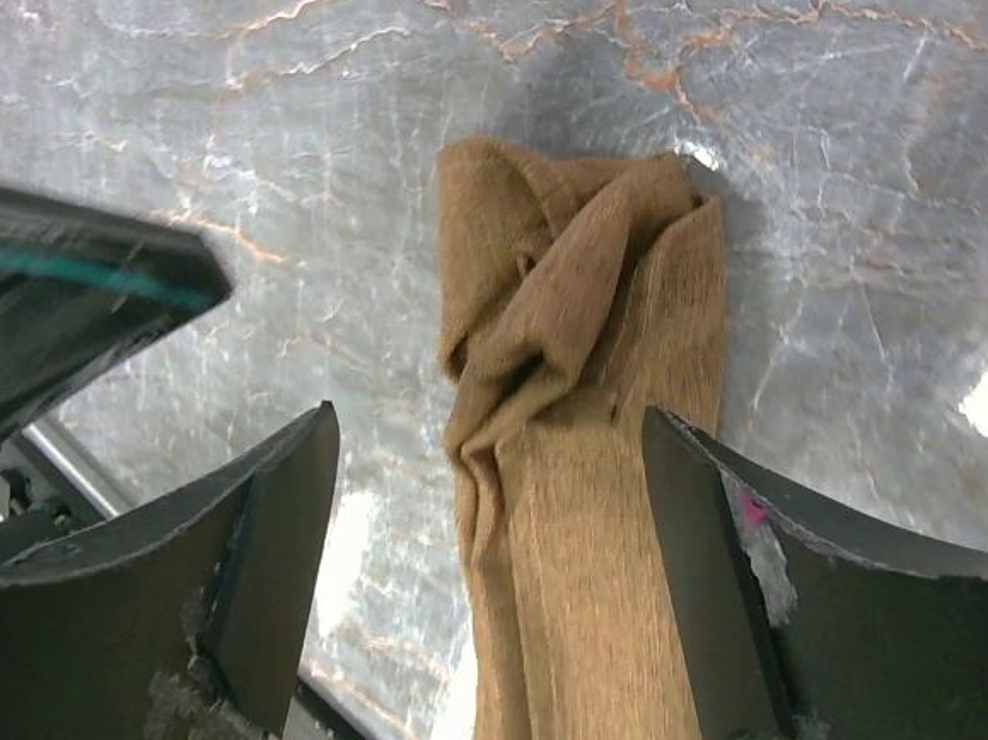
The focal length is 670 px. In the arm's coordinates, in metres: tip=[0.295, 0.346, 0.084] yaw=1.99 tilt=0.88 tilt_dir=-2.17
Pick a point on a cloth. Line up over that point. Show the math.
Cloth: at (582, 266)
Going straight down, the gripper lands at: (550, 398)
Offset right in the image: about 0.009 m
Offset up in the image: about 0.034 m
Image right, in the arm's axes = (cos(yaw), sin(yaw)) = (cos(1.99), sin(1.99)) = (-0.407, 0.913)
Image up, in the arm's axes = (-sin(yaw), cos(yaw)) = (-0.913, -0.407)
Move = offset right * image right + offset up * image up = 0.009 * (-0.407, 0.913) + 0.034 * (-0.913, -0.407) = (-0.035, -0.006) m
New position = tip + move = (0.295, 0.346) + (-0.035, -0.006) = (0.260, 0.340) m
Length of the move = sqrt((-0.035)^2 + (-0.006)^2) = 0.036 m
Lined up to begin with (within 0.02 m)? 0.036 >= 0.02, so no
